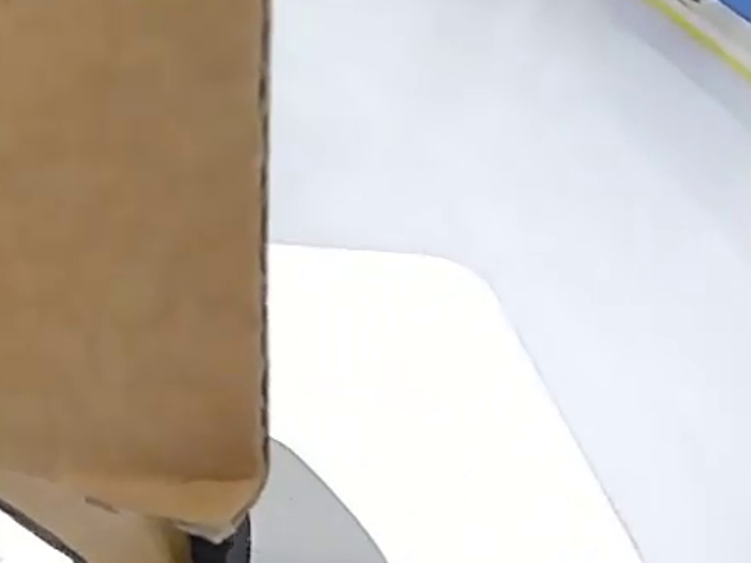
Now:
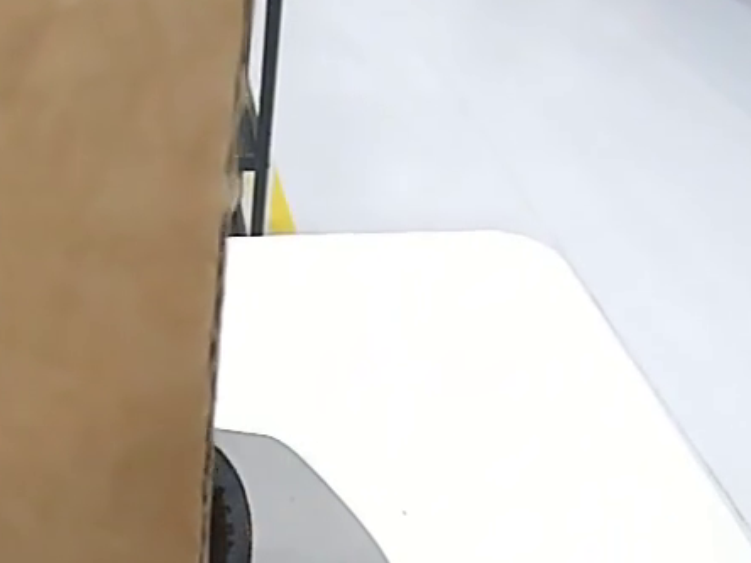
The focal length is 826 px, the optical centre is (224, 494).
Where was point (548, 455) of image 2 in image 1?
[465, 471]
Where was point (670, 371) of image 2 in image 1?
[585, 404]
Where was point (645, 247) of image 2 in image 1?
[569, 286]
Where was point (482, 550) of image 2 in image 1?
[398, 555]
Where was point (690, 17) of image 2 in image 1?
[627, 72]
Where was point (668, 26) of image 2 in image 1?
[606, 78]
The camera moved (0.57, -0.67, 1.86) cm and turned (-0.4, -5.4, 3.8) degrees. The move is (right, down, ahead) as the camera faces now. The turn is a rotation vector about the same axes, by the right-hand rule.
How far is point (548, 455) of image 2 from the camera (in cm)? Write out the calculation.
Same point in image 1: (465, 471)
Lens distortion: too large to triangulate
Depth by eye ≈ 49.1 cm
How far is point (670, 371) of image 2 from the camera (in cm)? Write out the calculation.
Same point in image 1: (585, 404)
Lens distortion: too large to triangulate
Depth by eye ≈ 155.8 cm
